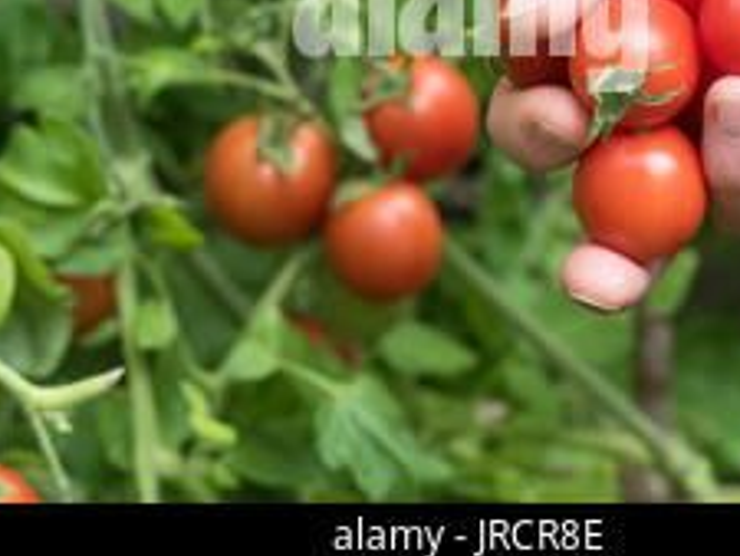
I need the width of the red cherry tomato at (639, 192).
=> 26mm.
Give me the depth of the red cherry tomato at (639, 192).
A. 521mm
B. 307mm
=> A
